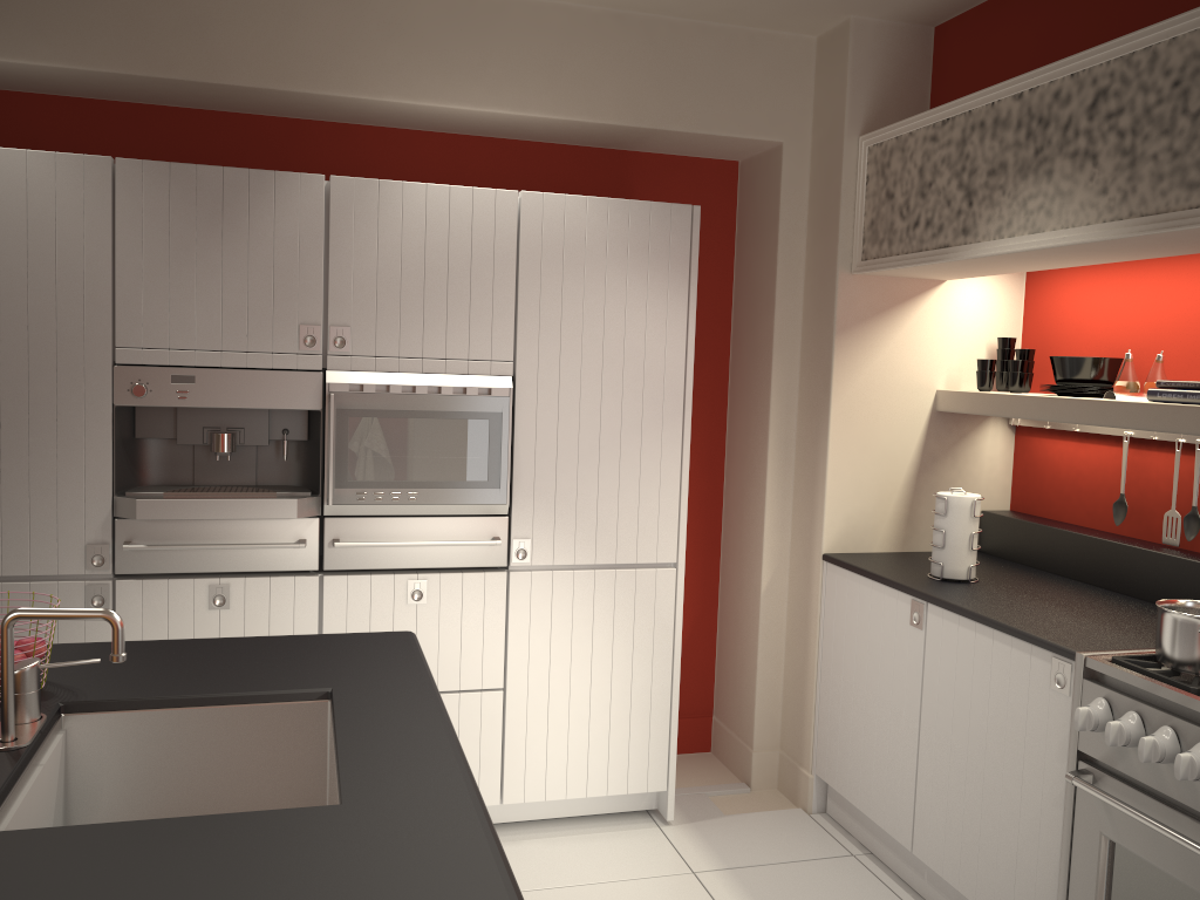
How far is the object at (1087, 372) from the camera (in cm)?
356.6
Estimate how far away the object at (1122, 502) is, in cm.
344.0
